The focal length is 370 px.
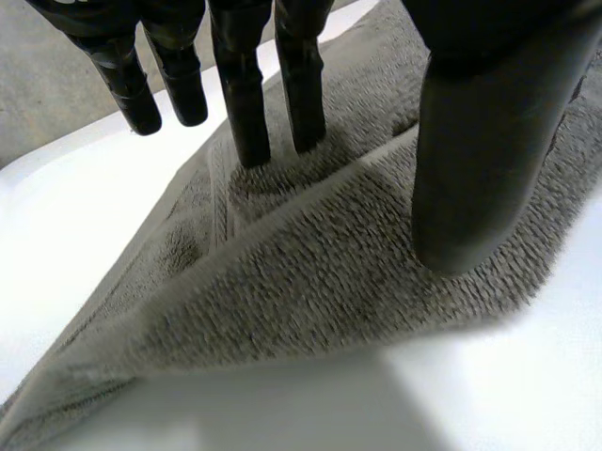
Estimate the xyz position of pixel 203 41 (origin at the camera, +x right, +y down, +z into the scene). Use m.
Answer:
(-0.159, -0.304, 0.595)

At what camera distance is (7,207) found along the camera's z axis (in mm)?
407

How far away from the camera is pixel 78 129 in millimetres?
588

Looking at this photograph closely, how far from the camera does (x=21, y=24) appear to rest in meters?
0.502

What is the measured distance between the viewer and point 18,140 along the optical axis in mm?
567

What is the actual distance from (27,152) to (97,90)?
0.148m

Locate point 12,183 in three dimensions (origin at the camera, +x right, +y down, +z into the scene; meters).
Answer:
(-0.376, -0.059, 0.476)

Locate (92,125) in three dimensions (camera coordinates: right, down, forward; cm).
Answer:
(-33.0, -16.3, 57.9)

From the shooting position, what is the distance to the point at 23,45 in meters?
0.513

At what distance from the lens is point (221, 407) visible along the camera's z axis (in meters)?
0.164

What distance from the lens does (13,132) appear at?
1.838ft

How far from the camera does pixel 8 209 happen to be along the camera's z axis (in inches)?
15.88

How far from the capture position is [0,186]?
0.490m

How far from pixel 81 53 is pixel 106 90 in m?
0.059

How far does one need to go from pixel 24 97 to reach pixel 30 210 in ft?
0.898
